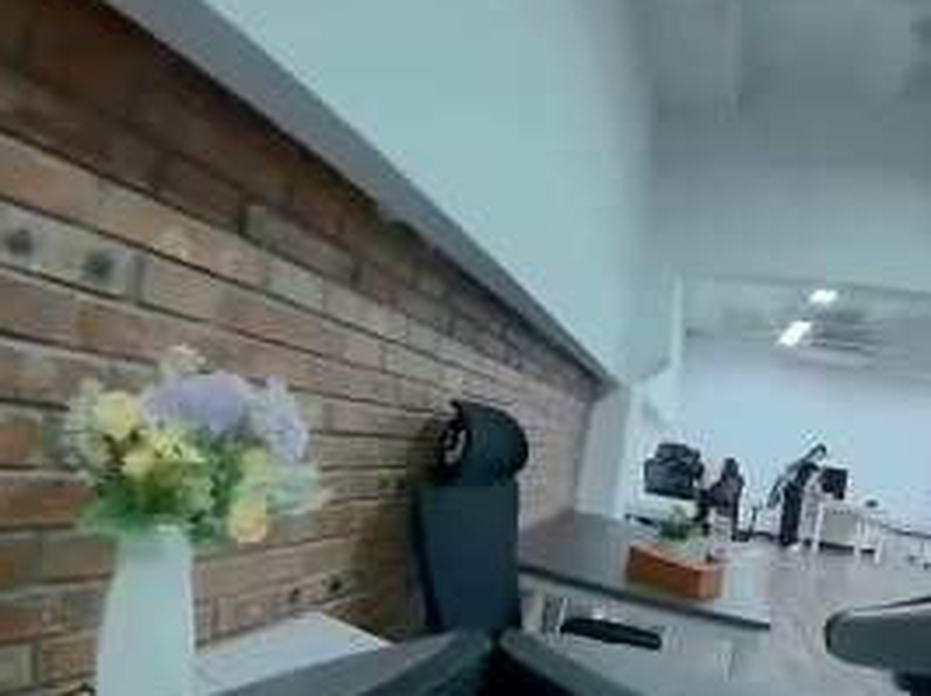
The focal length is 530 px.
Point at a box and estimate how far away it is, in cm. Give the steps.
Location: (656, 564)
Edge pixels: (626, 565), (724, 577)
Size in the image = √((724 − 626)² + (577 − 565)²) = 99 px
True size ≈ 27.3 cm
Depth = focal length × true size / size in the image = 530 × 27.3 / 99 = 146.2 cm
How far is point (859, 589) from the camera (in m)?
4.121
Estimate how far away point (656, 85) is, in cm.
272.2
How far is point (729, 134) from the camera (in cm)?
269.7
